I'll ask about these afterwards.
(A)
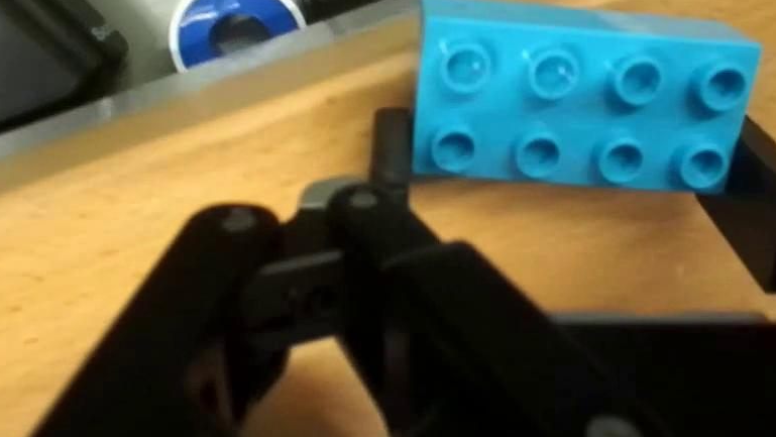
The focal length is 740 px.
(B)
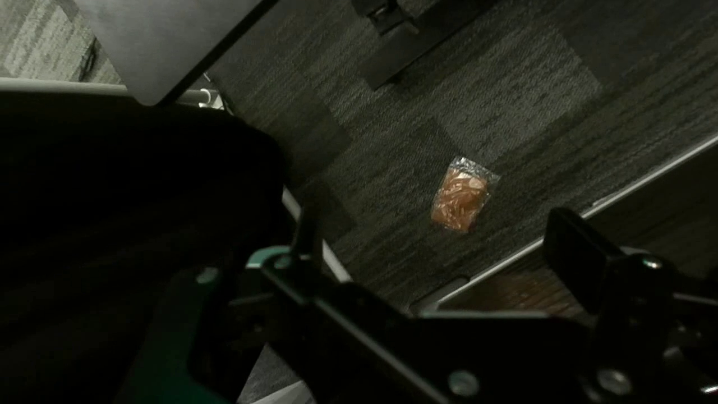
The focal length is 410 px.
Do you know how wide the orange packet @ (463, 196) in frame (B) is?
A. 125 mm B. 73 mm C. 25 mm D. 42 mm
A
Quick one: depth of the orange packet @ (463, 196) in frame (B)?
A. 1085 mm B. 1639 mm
A
